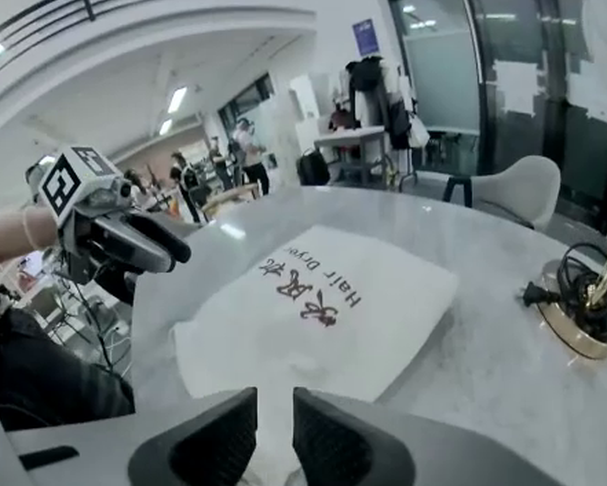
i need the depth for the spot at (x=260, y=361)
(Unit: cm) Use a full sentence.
The estimated depth of the spot at (x=260, y=361) from the camera is 19.2 centimetres.
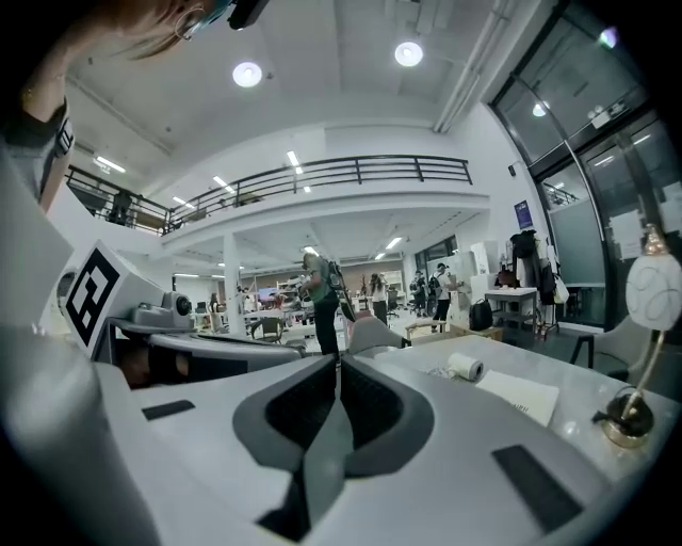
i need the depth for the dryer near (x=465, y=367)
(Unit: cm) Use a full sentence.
The estimated depth of the dryer near (x=465, y=367) from the camera is 41.7 centimetres.
